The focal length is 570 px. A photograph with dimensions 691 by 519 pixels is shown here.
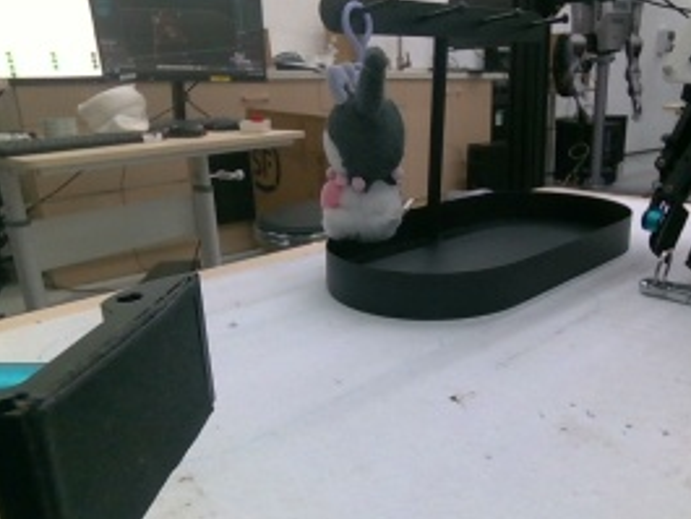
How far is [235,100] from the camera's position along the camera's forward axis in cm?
251.8

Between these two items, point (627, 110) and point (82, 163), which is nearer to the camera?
point (82, 163)

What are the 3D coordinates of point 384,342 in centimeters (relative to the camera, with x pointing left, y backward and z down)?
(-2.2, -30.7, 4.5)

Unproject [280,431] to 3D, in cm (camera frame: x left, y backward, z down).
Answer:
(2.6, -23.3, 7.0)

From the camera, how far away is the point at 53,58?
160.1 centimetres

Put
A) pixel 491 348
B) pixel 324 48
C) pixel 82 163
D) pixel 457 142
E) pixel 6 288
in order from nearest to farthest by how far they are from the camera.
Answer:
pixel 491 348 → pixel 82 163 → pixel 6 288 → pixel 324 48 → pixel 457 142

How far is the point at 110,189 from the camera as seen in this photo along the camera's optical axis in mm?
2383

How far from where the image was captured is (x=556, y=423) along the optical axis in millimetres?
221

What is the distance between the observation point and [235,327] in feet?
1.124

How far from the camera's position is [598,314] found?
0.324m

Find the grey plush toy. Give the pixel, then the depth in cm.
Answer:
[361, 152], 37.4 cm

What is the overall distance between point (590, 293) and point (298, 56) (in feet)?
8.809

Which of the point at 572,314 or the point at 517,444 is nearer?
the point at 517,444

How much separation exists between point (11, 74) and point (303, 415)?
1.619 meters

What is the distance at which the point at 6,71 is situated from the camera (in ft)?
5.028

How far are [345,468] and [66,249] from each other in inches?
71.05

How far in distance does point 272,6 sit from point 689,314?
2.795 meters

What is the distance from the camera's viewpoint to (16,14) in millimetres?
1525
